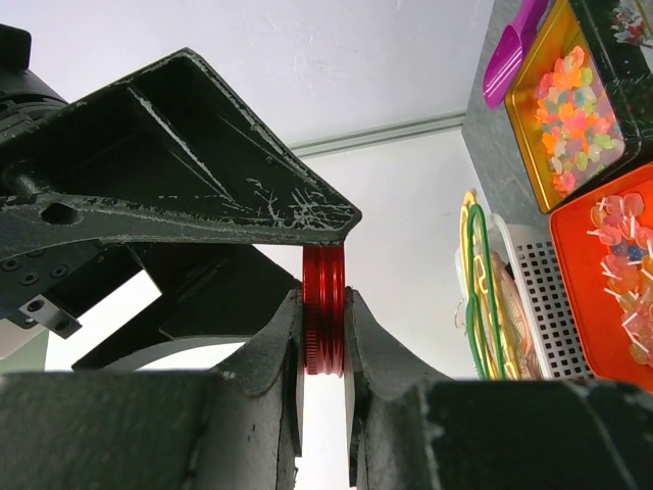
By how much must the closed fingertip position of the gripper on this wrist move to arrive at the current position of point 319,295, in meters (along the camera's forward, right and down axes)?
(-0.022, -0.002, -0.003)

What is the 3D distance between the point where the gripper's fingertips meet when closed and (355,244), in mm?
662

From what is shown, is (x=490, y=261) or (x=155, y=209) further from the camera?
(x=490, y=261)

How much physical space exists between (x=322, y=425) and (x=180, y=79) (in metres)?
0.662

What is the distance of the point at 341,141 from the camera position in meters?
0.886

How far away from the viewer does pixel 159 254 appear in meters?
0.186

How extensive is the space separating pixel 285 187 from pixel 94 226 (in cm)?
5.4

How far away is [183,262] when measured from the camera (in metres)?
0.201

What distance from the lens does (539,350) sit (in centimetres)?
42.9

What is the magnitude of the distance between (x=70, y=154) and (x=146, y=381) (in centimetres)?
11.3

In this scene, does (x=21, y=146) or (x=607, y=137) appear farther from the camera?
(x=607, y=137)

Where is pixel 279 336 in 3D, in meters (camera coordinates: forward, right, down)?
(0.096, -0.013, 0.022)

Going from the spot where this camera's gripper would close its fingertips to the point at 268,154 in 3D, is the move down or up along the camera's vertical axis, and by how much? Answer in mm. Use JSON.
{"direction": "up", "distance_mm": 48}

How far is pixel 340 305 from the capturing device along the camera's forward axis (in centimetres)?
12.7

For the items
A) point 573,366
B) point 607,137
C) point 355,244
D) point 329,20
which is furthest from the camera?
point 355,244

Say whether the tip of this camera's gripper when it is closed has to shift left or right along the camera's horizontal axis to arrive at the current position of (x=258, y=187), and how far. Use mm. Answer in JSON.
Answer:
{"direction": "left", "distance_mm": 21}

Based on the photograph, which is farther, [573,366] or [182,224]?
[573,366]

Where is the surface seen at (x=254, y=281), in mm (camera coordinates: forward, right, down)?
(203, -40, 18)

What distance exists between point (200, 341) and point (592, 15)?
0.407m

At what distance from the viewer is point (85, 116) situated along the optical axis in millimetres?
117

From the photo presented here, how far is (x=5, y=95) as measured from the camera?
0.546ft

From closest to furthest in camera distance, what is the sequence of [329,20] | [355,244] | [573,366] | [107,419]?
[107,419] < [573,366] < [329,20] < [355,244]

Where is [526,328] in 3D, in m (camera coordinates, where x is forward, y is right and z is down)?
(0.499, 0.244, 0.102)

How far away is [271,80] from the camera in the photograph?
0.723m

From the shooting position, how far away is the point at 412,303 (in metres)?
0.749

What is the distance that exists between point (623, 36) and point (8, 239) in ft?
1.454

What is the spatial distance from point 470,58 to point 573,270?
0.469 metres
